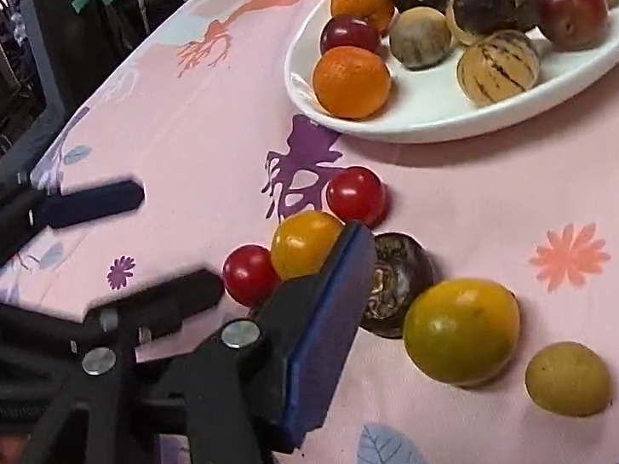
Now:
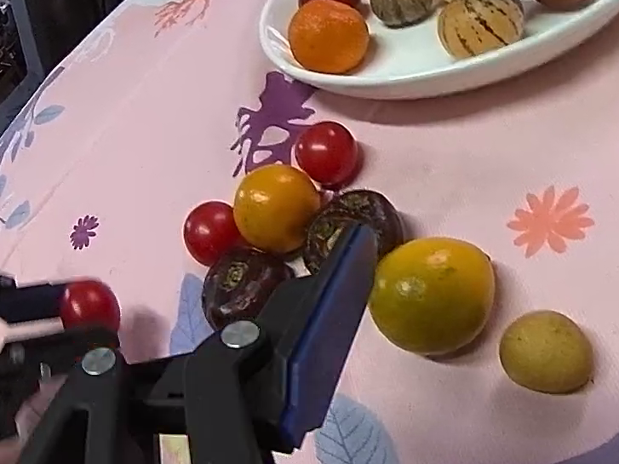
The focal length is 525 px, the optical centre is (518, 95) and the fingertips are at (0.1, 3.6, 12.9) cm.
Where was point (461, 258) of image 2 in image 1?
[487, 296]
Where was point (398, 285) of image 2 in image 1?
[431, 323]
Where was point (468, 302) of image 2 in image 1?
[496, 337]
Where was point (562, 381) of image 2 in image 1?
[583, 405]
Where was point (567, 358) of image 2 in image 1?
[588, 385]
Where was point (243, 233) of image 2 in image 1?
[281, 276]
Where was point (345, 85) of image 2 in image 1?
[370, 131]
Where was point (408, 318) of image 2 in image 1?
[441, 353]
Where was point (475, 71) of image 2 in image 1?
[494, 115]
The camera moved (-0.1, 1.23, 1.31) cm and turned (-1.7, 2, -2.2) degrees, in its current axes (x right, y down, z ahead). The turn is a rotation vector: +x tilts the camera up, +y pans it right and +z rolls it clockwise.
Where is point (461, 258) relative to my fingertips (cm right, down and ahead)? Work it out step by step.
Same point in image 1: (487, 296)
Lens distortion: too large to triangulate
Depth ≈ 15.6 cm
Right of the camera ≈ -1.8 cm
Down from the camera ≈ 5.0 cm
Offset = (right, down, depth) - fingertips = (-1.8, 5.0, 15.6) - (0.1, 3.6, 12.9) = (-1.9, 1.4, 2.7) cm
Would closing now pinch that exact spot? no
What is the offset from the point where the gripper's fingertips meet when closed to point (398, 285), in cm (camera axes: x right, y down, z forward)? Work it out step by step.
Same point in image 1: (431, 323)
Lens distortion: too large to triangulate
Depth ≈ 14.9 cm
Right of the camera ≈ -3.6 cm
Down from the camera ≈ 5.8 cm
Offset = (right, down, depth) - fingertips = (-3.6, 5.8, 14.9) - (0.1, 3.6, 12.9) = (-3.7, 2.2, 2.0) cm
Would closing now pinch that exact spot? no
